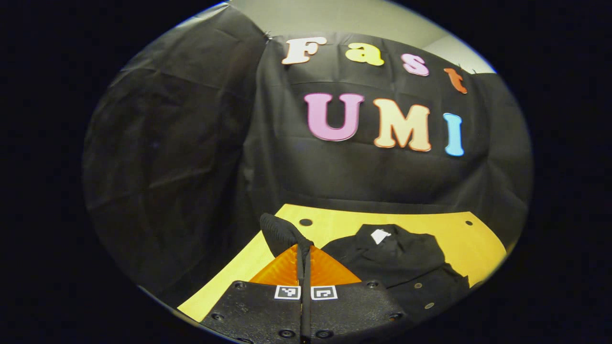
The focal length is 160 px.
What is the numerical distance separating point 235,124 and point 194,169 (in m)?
0.365

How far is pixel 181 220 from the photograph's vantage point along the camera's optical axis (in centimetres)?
34.3

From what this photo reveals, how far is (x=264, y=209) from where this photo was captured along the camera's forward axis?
0.933 m

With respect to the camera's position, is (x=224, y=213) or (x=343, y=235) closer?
(x=343, y=235)

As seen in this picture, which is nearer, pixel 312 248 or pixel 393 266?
pixel 312 248

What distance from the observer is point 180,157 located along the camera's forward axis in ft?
1.161

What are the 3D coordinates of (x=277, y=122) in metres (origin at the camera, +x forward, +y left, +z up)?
(0.835, 0.167, 0.342)

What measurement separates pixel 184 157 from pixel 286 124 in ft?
1.934

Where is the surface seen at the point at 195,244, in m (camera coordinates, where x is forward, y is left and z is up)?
(0.384, 0.400, -0.292)

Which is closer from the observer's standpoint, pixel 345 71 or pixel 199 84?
pixel 199 84

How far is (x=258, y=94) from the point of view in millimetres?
790

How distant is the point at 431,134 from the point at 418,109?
171 mm

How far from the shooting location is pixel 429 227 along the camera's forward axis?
0.424 metres

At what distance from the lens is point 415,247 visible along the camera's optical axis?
299 millimetres

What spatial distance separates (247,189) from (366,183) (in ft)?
2.229

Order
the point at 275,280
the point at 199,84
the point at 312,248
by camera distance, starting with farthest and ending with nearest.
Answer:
1. the point at 199,84
2. the point at 312,248
3. the point at 275,280

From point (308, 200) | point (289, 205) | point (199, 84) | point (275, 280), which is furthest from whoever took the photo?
point (308, 200)

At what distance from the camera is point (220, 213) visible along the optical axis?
0.595m

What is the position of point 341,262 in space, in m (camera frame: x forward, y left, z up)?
(0.307, -0.088, -0.248)

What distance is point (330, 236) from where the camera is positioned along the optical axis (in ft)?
1.464

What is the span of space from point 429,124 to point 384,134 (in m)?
0.306

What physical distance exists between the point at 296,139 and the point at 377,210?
65.2 centimetres

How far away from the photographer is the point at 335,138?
0.761 m
